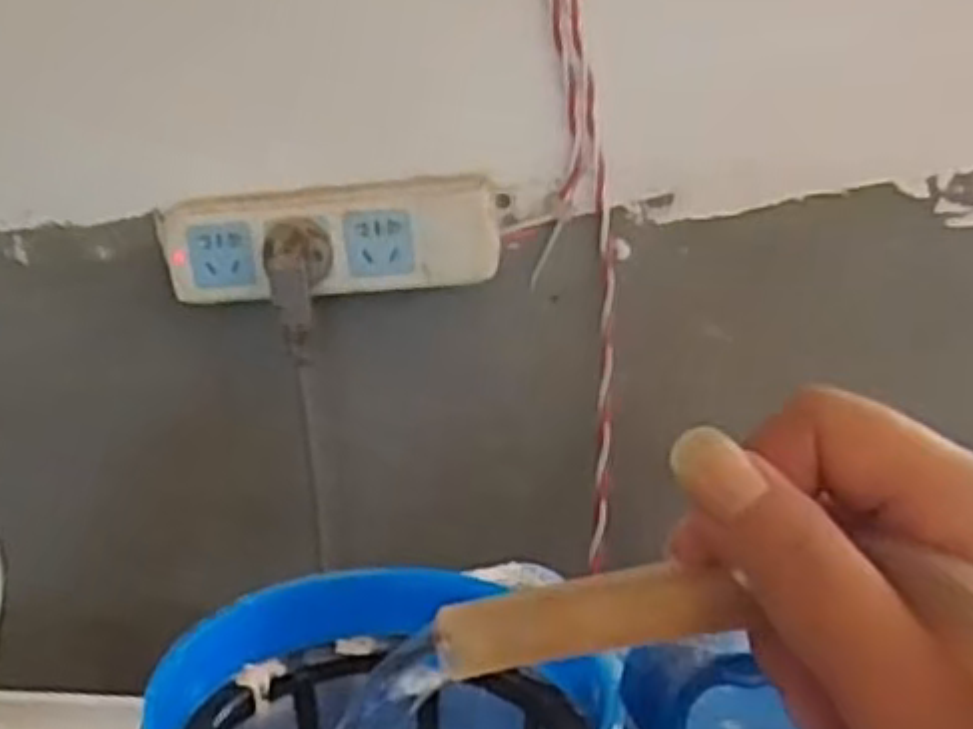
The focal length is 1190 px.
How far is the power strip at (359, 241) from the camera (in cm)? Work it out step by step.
Endpoints: (161, 252), (499, 227)
Real span ≈ 17.5 cm
Span in pixels = √((499 − 161)² + (252 − 227)²) = 339 px
Distance = focal length × real span / span in pixels = 1190 × 17.5 / 339 = 61.4 cm
